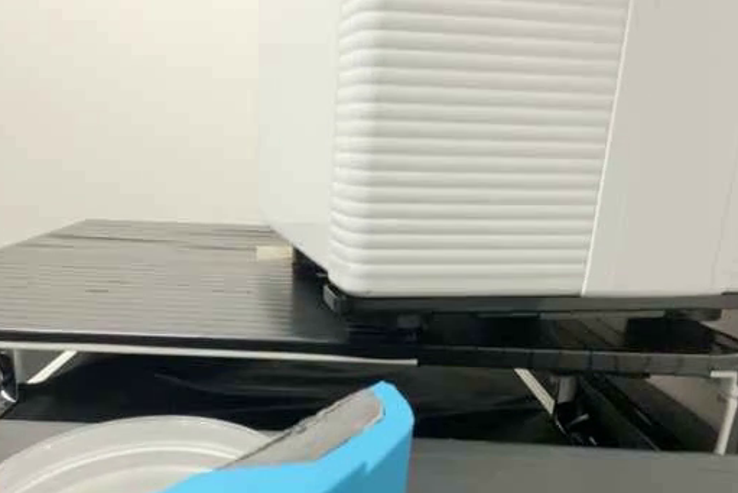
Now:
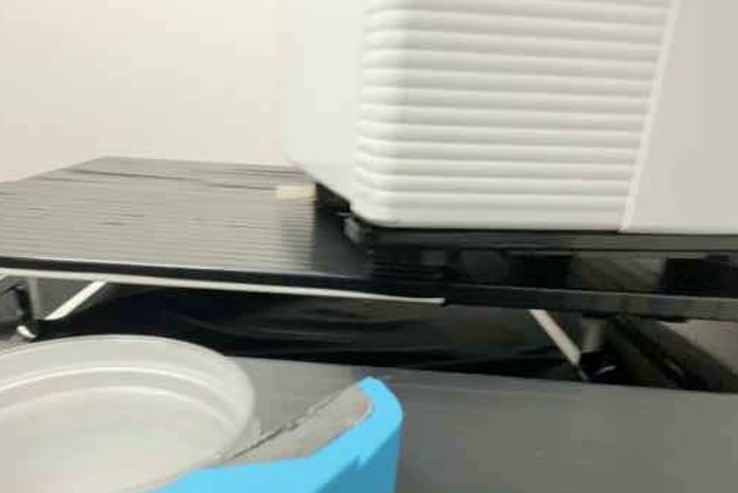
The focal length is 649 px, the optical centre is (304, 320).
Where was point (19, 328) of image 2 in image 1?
[1, 393]
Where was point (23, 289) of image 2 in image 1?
[6, 355]
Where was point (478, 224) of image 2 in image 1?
[448, 292]
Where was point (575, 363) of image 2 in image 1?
[551, 413]
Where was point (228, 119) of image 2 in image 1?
[208, 181]
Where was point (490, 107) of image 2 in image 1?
[453, 186]
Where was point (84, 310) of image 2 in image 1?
[66, 372]
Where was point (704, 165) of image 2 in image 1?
[654, 233]
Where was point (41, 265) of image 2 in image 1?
[29, 337]
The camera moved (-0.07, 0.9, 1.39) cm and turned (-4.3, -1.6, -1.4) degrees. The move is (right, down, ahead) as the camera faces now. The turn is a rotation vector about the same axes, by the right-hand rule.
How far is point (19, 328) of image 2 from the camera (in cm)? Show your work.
In image 1: (1, 393)
Lens distortion: small
Corrected for the turn = (1, 393) rotated by (4.3, 1.6, 1.4) degrees = (23, 336)
Disparity in y = 336 − 328 = 8 px, too small to triangulate
Estimated depth ≈ 69.3 cm
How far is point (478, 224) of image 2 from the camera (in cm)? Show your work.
In image 1: (448, 292)
Lens distortion: small
Corrected for the turn = (448, 292) rotated by (4.3, 1.6, 1.4) degrees = (469, 246)
Disparity in y = 246 − 224 = 22 px
Pixels from centre = 246 − 320 = -74 px
Depth = (focal length × move down − pixels from centre × move ahead) ÷ disparity = (649 × 0.9 − (-74) × 1.39) ÷ 22 = (584.1 − (-102.86)) ÷ 22 = 686.96 ÷ 22 = 31.2 cm
